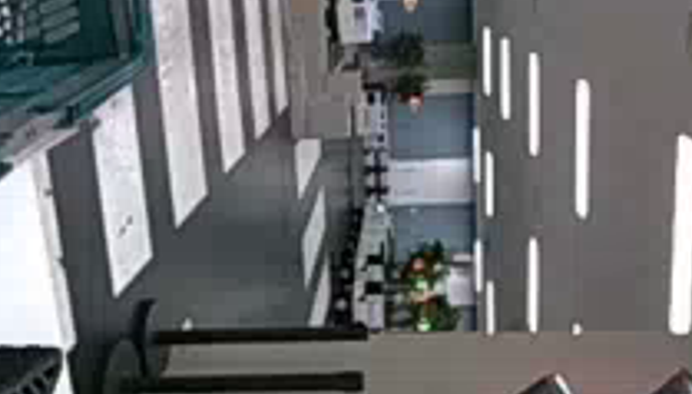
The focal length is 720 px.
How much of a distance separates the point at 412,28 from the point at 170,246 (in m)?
8.595

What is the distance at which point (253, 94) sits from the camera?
5.070 m

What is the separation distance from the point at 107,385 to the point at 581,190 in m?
5.075

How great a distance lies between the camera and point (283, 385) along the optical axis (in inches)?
98.81

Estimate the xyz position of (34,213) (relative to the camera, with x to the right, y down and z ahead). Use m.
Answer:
(-0.270, 0.014, 0.618)

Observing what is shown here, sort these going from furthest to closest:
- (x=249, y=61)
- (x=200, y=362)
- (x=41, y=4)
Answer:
1. (x=249, y=61)
2. (x=200, y=362)
3. (x=41, y=4)

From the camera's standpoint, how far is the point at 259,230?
5185mm

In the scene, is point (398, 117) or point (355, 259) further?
point (398, 117)

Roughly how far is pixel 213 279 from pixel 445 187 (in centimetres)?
804.5

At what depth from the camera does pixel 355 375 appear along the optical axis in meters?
2.516

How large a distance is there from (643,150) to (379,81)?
6.877m

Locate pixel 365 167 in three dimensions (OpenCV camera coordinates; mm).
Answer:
(320, -505, 11789)

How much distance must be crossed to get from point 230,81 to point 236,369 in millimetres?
1894

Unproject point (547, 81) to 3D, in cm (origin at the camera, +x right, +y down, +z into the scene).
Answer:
(222.0, -128.6, 788.0)

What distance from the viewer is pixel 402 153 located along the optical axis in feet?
38.166

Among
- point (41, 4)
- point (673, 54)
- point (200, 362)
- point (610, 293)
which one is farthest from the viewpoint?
point (610, 293)

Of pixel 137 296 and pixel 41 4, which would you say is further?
pixel 137 296

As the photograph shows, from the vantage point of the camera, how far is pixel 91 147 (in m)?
2.431

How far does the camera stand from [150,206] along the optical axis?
3.003m

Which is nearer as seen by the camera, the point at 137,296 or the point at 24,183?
the point at 24,183

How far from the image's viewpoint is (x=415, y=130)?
11522 mm

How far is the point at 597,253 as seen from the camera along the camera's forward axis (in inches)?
244.27

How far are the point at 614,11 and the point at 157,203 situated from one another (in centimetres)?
392.6
